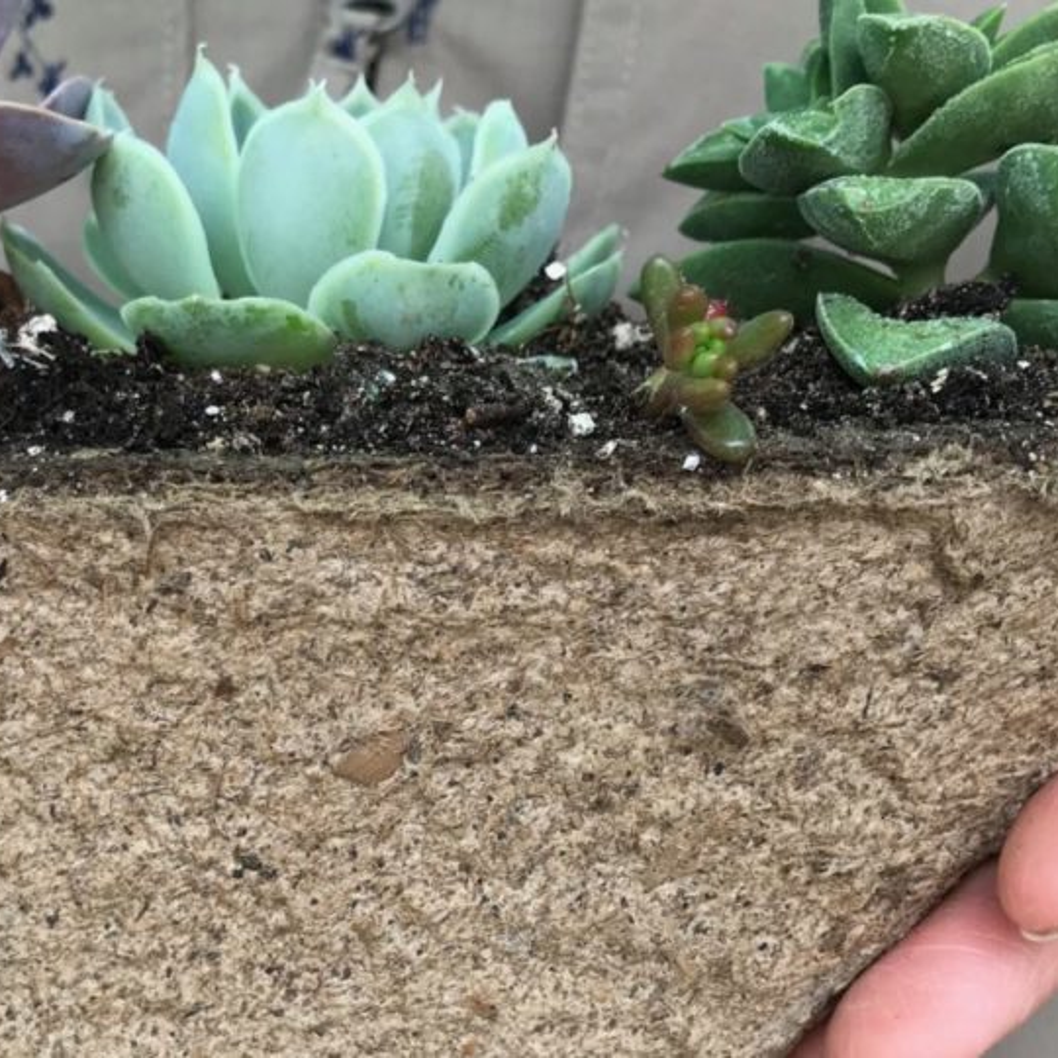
Q1. Please tell me the depth of the small red-tipped succulent at x=704, y=361 as seen from the camera. (in centimetres) Return JSON.
A1. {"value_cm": 24.0}

Q2. camera to the thick green leaf at x=1025, y=104 distance pls
(in centimetres) Return JSON.
A2. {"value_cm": 27.0}

Q3. Give me the direct distance from the small red-tipped succulent at x=704, y=361 to the thick green leaf at x=1025, y=104. (in centimetres) Return JSON.
A3. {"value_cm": 6.7}

Q4. Give the depth of the spot at pixel x=420, y=526 relative to the camera. (in centimetres) Return JSON.
A4. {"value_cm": 24.9}

Q5. how far is the spot at pixel x=435, y=404 from the spot at pixel x=420, y=526 in real life
(in centimetres) Return JSON.
A5. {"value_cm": 1.6}

Q6. Could you estimate how far the spot at pixel x=435, y=404 is from the camera, in centimetres? Return JSON.
A6. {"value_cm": 25.4}

